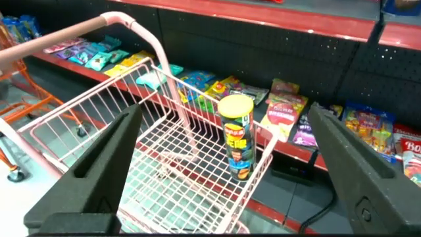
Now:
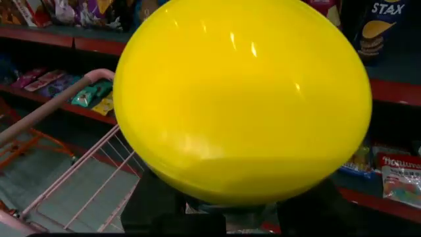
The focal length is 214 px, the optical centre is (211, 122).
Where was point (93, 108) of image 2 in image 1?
[104, 72]
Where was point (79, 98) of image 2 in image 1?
[93, 62]
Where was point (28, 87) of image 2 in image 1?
[46, 50]
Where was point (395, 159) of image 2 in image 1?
[419, 145]
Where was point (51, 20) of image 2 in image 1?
out of view
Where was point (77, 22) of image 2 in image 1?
out of view
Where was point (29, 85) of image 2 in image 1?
[47, 48]
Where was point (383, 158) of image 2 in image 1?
[406, 143]
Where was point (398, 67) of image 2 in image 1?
out of view
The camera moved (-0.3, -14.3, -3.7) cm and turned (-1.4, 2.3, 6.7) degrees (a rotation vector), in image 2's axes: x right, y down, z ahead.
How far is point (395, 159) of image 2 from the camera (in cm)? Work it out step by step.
Match in image 1: (419, 145)
Lens distortion: small
Corrected for the turn = (419, 145) rotated by (1.4, -2.3, -6.7) degrees = (404, 116)
Parallax in y = 116 - 159 = -43 px
Pixels from centre = 116 - 122 = -6 px
Depth = (focal length * move down - pixels from centre * move ahead) / parallax = (214 * (-14.3) - (-6) * (-3.7)) / (-43) = (-3060.2 - 22.2) / (-43) = -3082.4 / (-43) = 71.7 cm
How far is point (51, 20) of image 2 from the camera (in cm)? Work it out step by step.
Match in image 1: out of view, so can't triangulate
Estimated depth: about 87.6 cm
